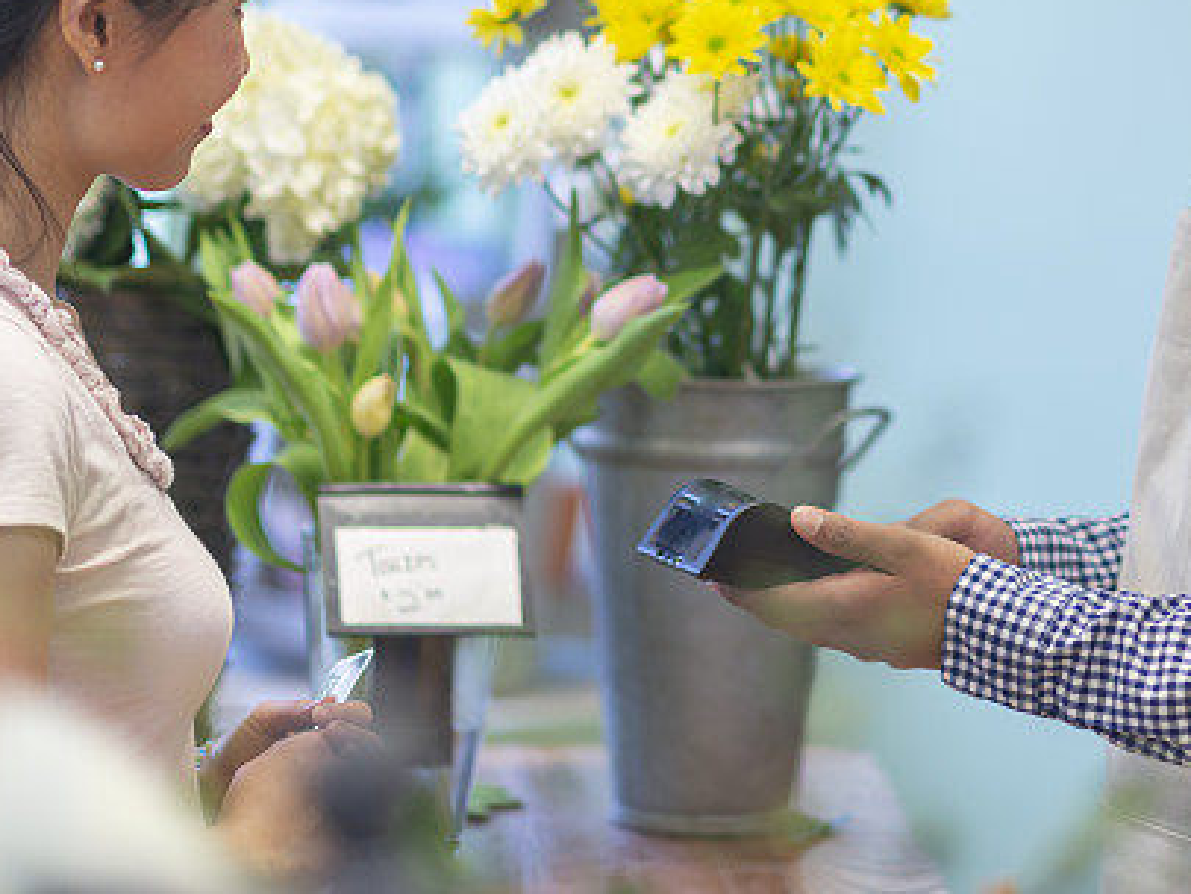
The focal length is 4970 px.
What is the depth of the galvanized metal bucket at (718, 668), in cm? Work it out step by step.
Edges: (724, 378), (724, 837)
Actual size ≈ 27.2 cm
Apparent size = 837 - 378 = 459 px
Distance from the camera = focal length * actual size / apparent size = 4970 * 27.2 / 459 = 294.5 cm
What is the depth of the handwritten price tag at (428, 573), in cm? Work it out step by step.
Edges: (332, 580), (521, 579)
Actual size ≈ 10.8 cm
Apparent size = sqrt((521 - 332)^2 + (580 - 579)^2) = 189 px
Distance from the camera = focal length * actual size / apparent size = 4970 * 10.8 / 189 = 284.0 cm
